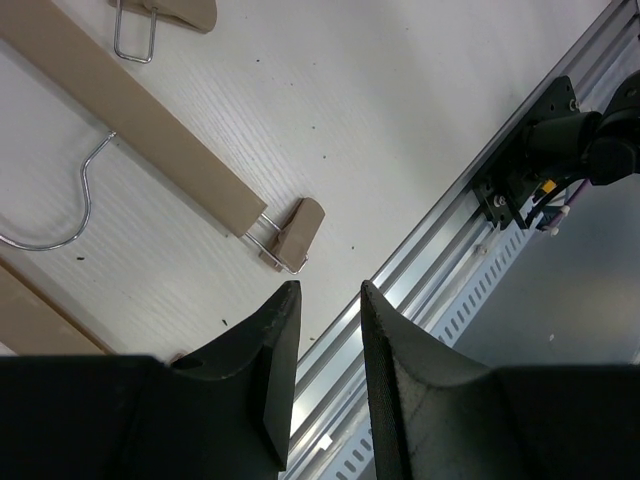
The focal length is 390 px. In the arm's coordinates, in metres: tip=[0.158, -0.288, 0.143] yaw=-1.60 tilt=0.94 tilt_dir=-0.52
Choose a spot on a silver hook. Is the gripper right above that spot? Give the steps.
Silver hook: at (7, 240)
Going straight down, the gripper lands at: (222, 257)
Offset right in the image ≈ -0.112 m
Offset up in the image ≈ 0.017 m
Image right, in the arm's axes = (cos(yaw), sin(yaw)) = (cos(-1.60), sin(-1.60)) = (-0.029, -1.000)
Image up, in the arm's axes = (-sin(yaw), cos(yaw)) = (1.000, -0.029)
Move = offset right × image right + offset up × image up = -0.112 × (-0.029, -1.000) + 0.017 × (1.000, -0.029) = (0.020, 0.112) m
New position = tip + move = (0.158, -0.288) + (0.020, 0.112) = (0.178, -0.176) m
Length of the move = √(0.020² + 0.112²) = 0.114 m
Lined up (within 0.02 m)? 0.114 ≥ 0.02, so no
